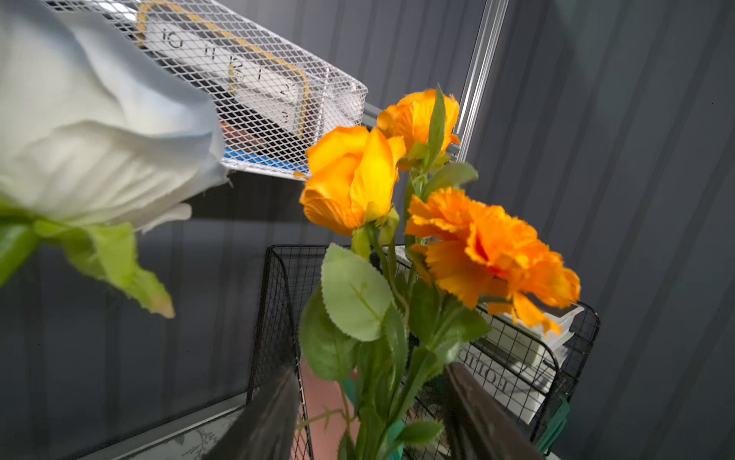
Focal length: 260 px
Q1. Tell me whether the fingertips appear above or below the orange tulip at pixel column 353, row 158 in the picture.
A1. below

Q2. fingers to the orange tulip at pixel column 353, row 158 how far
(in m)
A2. 0.101

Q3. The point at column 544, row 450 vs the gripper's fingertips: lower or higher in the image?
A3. lower

